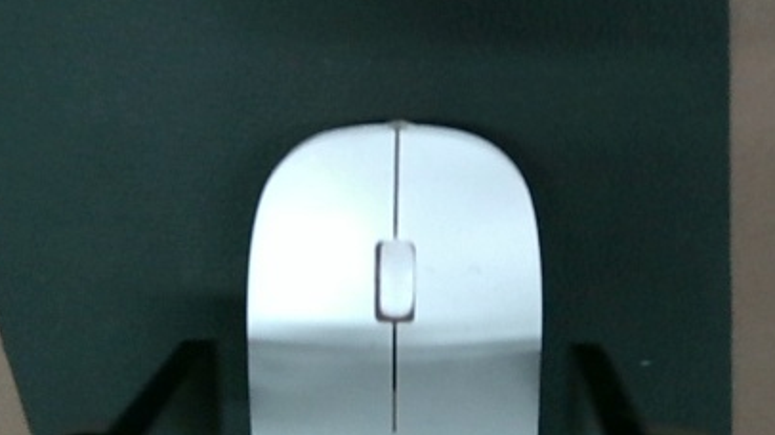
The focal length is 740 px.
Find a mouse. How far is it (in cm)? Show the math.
Pixel: (396, 250)
Opposite edges: (249, 344), (541, 344)
Size in pixels = 541 - 249 = 292 px
True size ≈ 5.7 cm
Depth = focal length · true size / size in pixels = 740 · 5.7 / 292 = 14.4 cm
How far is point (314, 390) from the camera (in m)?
0.14
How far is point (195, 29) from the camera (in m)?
0.15
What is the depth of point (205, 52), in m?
0.15
